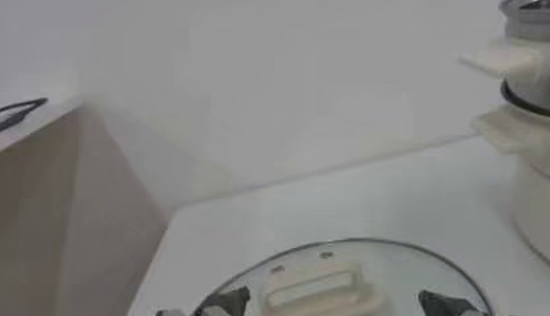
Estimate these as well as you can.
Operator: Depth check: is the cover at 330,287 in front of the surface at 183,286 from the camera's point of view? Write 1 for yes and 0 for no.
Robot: 1
